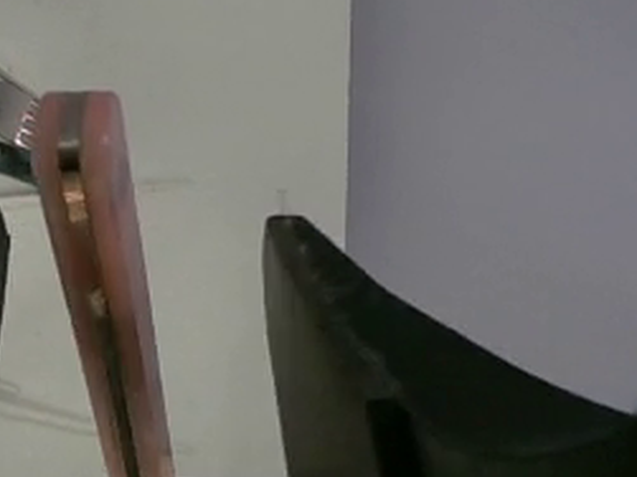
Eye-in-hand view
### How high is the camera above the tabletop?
The camera is at 28.3 cm.

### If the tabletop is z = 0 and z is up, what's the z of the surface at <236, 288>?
It's 0.0 cm up.

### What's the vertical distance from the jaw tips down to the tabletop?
I'd estimate 20.6 cm.

